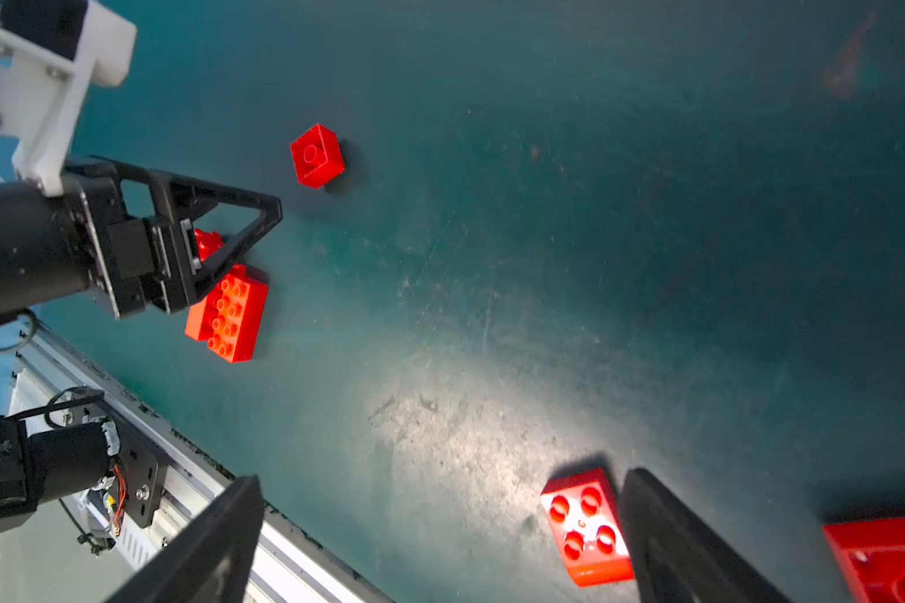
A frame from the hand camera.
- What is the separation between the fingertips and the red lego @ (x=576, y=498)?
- 13.3 cm
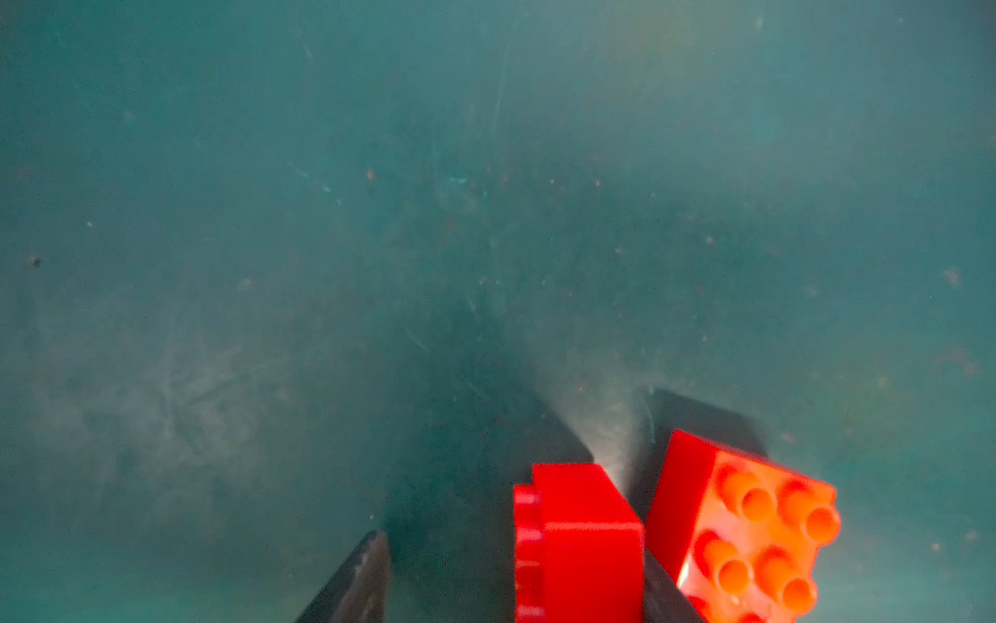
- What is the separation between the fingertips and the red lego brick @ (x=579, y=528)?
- 3.6 cm
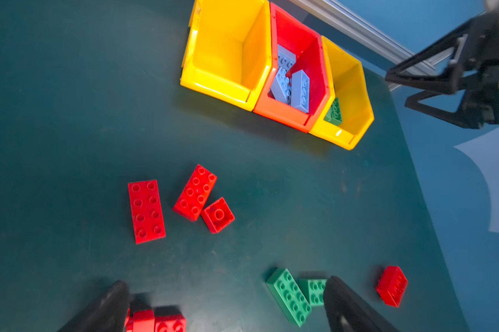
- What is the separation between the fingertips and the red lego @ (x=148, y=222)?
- 14.7 cm
